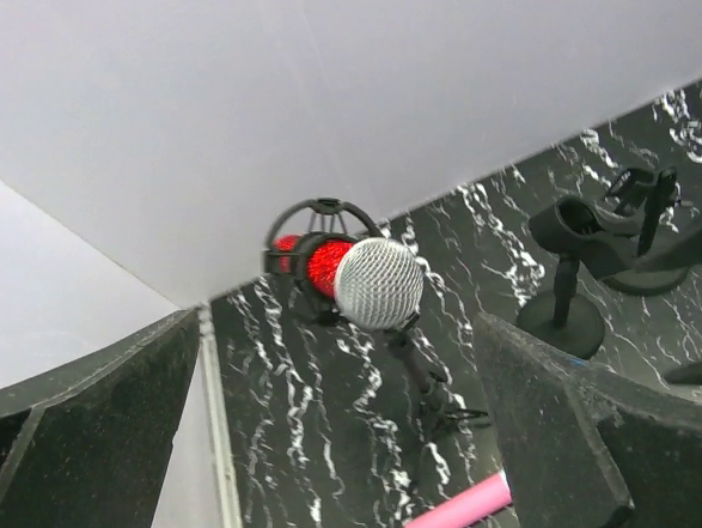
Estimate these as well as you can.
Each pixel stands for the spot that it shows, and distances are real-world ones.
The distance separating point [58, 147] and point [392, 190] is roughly 0.488 meters.
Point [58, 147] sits 0.558 meters from the camera.
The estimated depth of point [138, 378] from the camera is 0.105 meters.
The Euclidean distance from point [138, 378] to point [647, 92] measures 0.924 meters.
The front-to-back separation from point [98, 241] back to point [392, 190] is 0.104 meters.
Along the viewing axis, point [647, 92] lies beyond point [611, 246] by 0.348 meters.
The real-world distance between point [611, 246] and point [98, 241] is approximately 0.668 meters.
